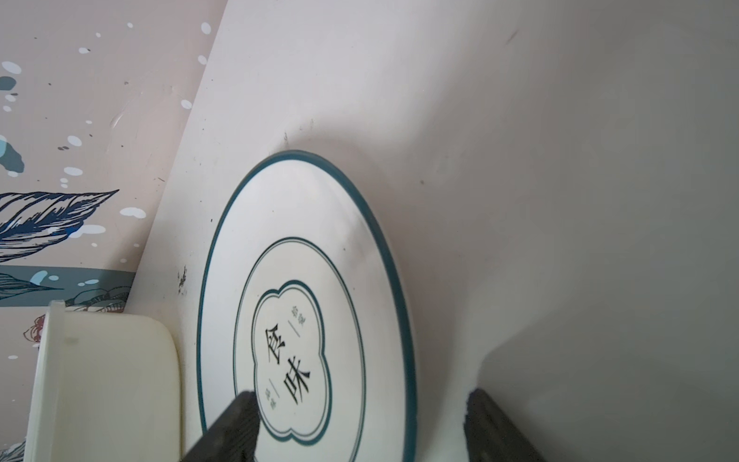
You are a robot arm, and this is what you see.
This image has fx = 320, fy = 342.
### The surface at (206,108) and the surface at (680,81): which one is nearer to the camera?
the surface at (680,81)

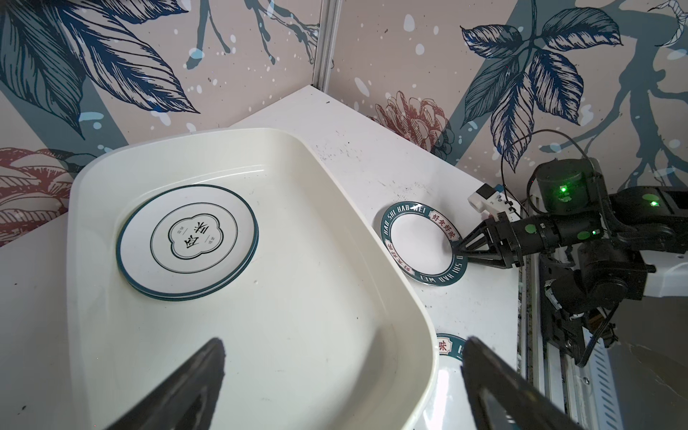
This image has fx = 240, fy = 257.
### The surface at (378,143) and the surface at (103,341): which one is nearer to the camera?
the surface at (103,341)

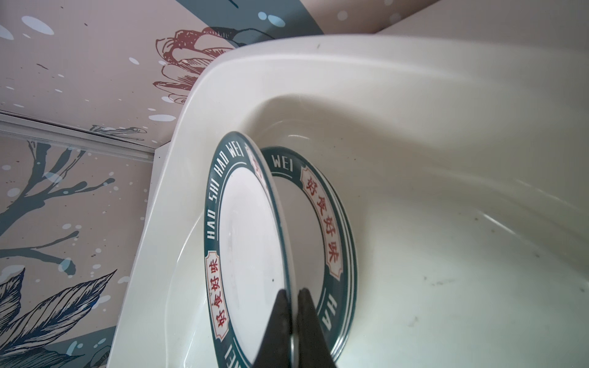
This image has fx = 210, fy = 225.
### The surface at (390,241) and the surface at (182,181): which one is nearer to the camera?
the surface at (390,241)

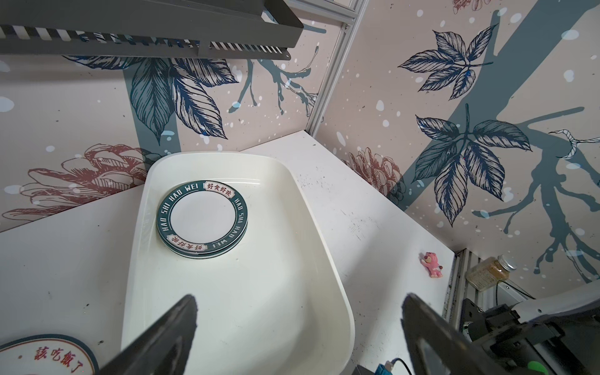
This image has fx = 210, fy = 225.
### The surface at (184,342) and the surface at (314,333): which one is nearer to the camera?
the surface at (184,342)

